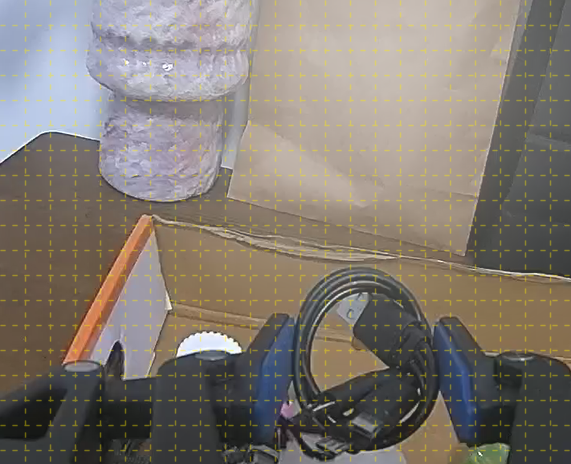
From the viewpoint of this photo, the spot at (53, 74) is 59 centimetres away.
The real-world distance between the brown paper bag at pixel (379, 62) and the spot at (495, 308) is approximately 21 centimetres.
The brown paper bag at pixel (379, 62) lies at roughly 45 centimetres from the camera.
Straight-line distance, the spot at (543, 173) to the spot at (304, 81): 20 centimetres.
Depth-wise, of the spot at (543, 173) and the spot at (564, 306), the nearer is the spot at (564, 306).
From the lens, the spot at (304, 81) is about 47 centimetres away.
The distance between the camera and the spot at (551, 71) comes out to 38 centimetres.
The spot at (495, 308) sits 36 centimetres from the camera.
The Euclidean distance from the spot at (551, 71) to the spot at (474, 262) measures 18 centimetres.
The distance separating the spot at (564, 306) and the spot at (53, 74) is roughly 53 centimetres.
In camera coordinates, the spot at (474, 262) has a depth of 48 centimetres.
